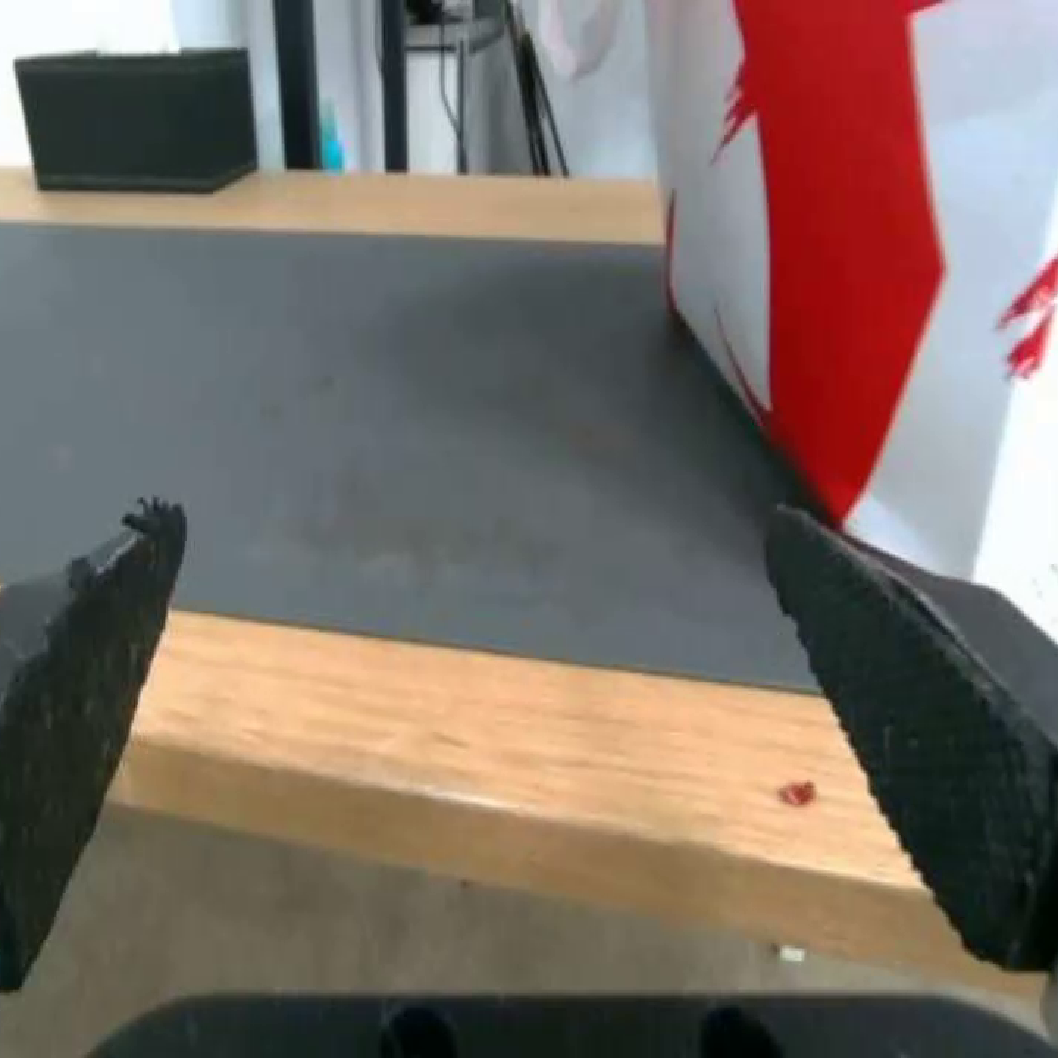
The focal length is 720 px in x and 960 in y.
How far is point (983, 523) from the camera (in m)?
0.204
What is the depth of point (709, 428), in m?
0.349
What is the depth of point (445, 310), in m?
0.466
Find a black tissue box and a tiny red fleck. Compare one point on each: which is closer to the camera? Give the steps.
Black tissue box: at (118, 122), depth ≈ 71.4 cm
Tiny red fleck: at (800, 795), depth ≈ 20.3 cm
Depths: 20.3 < 71.4
Closer: tiny red fleck
